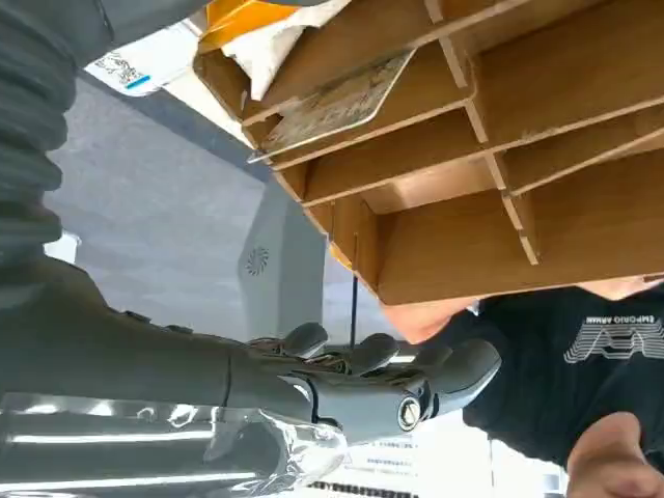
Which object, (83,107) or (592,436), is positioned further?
(83,107)

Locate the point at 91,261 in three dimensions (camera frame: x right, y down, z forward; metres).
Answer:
(-1.756, 0.096, 3.397)

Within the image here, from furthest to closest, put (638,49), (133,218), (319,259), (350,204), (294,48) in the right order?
(133,218) → (319,259) → (350,204) → (294,48) → (638,49)

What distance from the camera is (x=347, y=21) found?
192 mm

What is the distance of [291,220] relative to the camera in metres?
1.41

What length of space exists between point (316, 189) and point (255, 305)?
46.09 inches

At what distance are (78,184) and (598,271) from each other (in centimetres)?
236.7

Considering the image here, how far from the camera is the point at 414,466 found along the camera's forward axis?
5313 mm

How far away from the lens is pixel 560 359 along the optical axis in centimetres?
74.0

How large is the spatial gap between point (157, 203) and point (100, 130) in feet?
2.14

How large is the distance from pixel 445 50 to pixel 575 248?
0.13 metres

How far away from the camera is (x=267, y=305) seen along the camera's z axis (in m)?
1.34

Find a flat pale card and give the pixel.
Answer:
(335, 104)

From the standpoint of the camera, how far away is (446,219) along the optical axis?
27.7cm

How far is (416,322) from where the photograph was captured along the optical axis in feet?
2.11

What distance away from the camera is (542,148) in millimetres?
198

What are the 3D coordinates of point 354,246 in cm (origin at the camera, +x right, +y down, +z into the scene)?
(1.4, -0.2, 27.8)

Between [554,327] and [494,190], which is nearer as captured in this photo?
[494,190]
